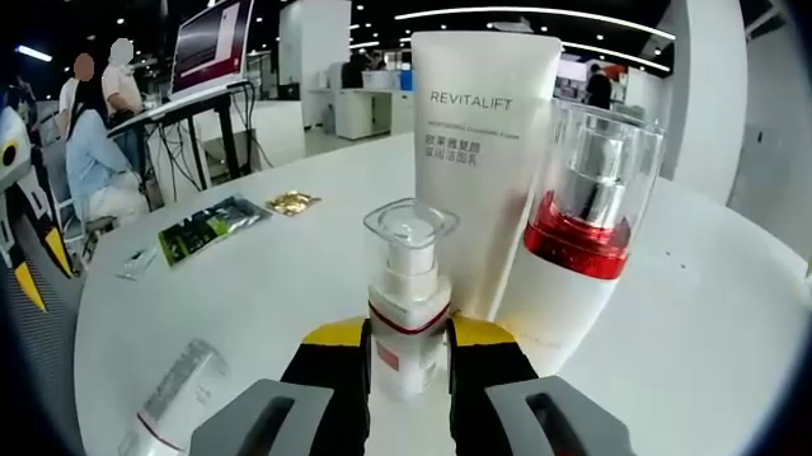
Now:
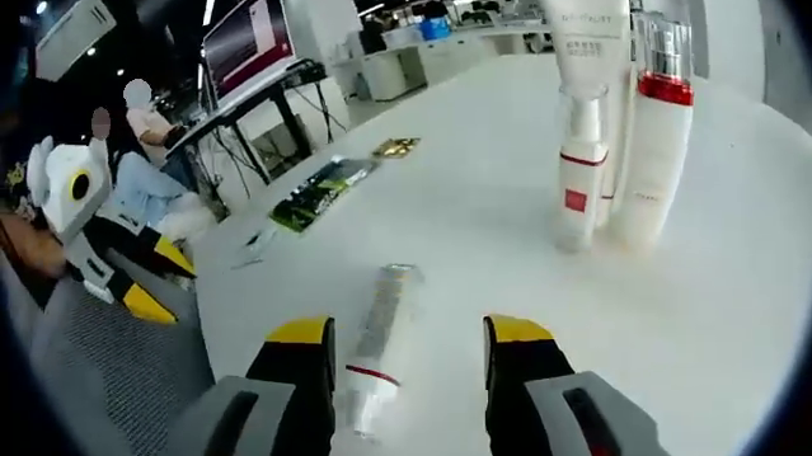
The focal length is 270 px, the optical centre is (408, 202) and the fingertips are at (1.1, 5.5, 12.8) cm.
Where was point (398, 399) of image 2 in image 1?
out of view
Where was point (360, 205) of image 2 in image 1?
[230, 256]
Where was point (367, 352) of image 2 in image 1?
[152, 411]
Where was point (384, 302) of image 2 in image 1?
[175, 376]
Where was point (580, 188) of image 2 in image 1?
[391, 348]
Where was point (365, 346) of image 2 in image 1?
[152, 404]
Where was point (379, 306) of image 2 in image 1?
[170, 378]
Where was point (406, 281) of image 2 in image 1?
[200, 364]
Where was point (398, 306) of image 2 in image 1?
[184, 384]
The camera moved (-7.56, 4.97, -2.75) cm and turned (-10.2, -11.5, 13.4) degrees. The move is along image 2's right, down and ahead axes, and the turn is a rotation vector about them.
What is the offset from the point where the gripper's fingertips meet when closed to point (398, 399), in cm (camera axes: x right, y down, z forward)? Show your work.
Match in image 1: out of view, so can't triangulate
Depth by eye ≈ 13.0 cm
Right of the camera ≈ -0.6 cm
Down from the camera ≈ 11.9 cm
Offset = (right, down, depth) − fingertips = (-0.6, 11.9, 13.0) − (1.1, 5.5, 12.8) = (-1.7, 6.4, 0.2) cm
If I closed now, would that point be between the fingertips? no
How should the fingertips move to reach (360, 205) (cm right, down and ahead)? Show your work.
Match in image 1: (230, 256)
Lens distortion: too large to triangulate
Depth by eye ≈ 31.2 cm
Right of the camera ≈ -5.7 cm
Down from the camera ≈ 0.3 cm
Offset = (right, down, depth) − fingertips = (-5.7, 0.3, 31.2) − (1.1, 5.5, 12.8) = (-6.8, -5.2, 18.4) cm
If I closed now, would that point be between the fingertips? no
